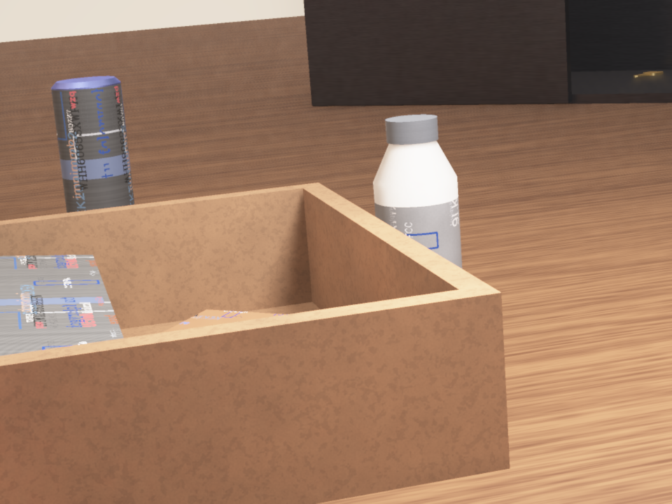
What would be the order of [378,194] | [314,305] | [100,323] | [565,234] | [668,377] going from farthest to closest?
[565,234] > [314,305] > [378,194] > [668,377] > [100,323]

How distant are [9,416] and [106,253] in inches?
11.53

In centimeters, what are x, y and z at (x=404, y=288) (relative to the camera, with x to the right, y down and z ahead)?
(3.2, 1.7, 58.9)

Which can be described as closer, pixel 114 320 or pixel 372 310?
pixel 372 310

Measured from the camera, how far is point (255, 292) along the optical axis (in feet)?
2.55

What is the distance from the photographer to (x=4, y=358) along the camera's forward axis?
1.534 ft

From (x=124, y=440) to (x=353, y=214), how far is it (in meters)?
0.24

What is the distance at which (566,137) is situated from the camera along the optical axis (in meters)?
1.39

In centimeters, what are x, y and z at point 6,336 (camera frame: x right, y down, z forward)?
(-14.2, 3.6, 54.5)

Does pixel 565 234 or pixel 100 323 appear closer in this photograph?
pixel 100 323

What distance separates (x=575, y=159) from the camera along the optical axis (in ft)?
4.09

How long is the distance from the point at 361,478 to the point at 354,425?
2.3cm

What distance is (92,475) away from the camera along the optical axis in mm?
475

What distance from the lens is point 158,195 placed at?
1228 mm

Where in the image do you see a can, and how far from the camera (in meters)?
[92,143], 0.961 meters

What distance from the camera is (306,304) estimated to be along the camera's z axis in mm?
782

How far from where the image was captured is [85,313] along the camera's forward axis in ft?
1.93

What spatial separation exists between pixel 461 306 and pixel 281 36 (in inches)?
134.06
